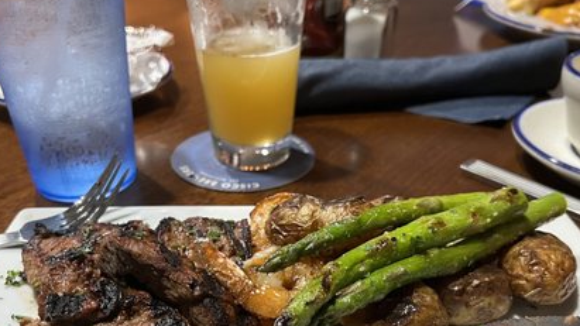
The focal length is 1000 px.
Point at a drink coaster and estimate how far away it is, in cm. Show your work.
Position in the image: (234, 179)
Edge pixels: (170, 163), (309, 168)
Size in the image = √((309 - 170)² + (168 - 163)²) = 139 px
Actual size ≈ 9.5 cm
Distance = focal length · actual size / size in the image = 1000 · 9.5 / 139 = 68.3 cm
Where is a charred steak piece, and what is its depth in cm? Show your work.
Position in the image: (103, 271)
Edge pixels: (26, 273), (218, 281)
Size in the image = √((218 - 26)² + (281 - 273)²) = 192 px
Actual size ≈ 9.2 cm
Distance = focal length · actual size / size in the image = 1000 · 9.2 / 192 = 47.9 cm
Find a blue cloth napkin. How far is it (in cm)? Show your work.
Position in the image: (435, 83)
Edge pixels: (299, 92), (559, 75)
Size in the image = √((559 - 299)² + (92 - 75)²) = 261 px
Actual size ≈ 20.2 cm
Distance = focal length · actual size / size in the image = 1000 · 20.2 / 261 = 77.4 cm
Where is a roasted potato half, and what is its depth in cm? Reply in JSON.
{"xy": [400, 323], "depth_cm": 47.6}
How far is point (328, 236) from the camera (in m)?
0.501
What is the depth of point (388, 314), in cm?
48.2
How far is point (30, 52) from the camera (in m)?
0.564
